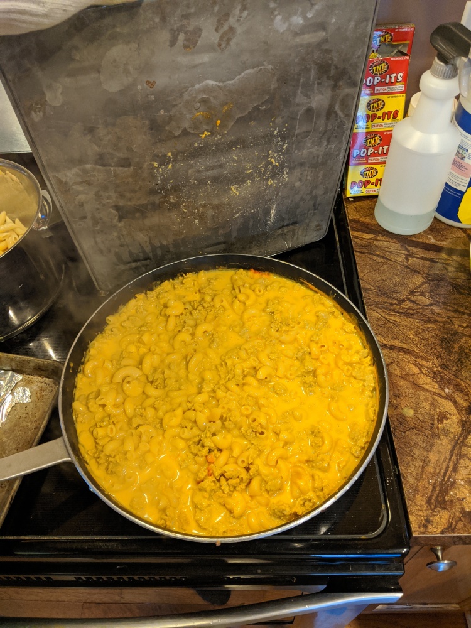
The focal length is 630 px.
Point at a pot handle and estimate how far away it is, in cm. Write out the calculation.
Location: (44, 214)
Opposite edges: (43, 237), (46, 190)
Span in the image = sqrt((46 - 43)**2 + (237 - 190)**2) = 47 px
Real span ~ 5.9 cm
Distance = focal length * real span / span in the image = 630 * 5.9 / 47 = 79.1 cm
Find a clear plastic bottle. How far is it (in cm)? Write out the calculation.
Location: (419, 155)
Opposite edges: (397, 233), (447, 63)
Span in the image = sqrt((447 - 397)**2 + (233 - 63)**2) = 177 px
Real span ~ 21.7 cm
Distance = focal length * real span / span in the image = 630 * 21.7 / 177 = 77.2 cm
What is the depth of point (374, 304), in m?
0.807
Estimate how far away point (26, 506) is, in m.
0.685
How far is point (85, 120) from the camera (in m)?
0.642
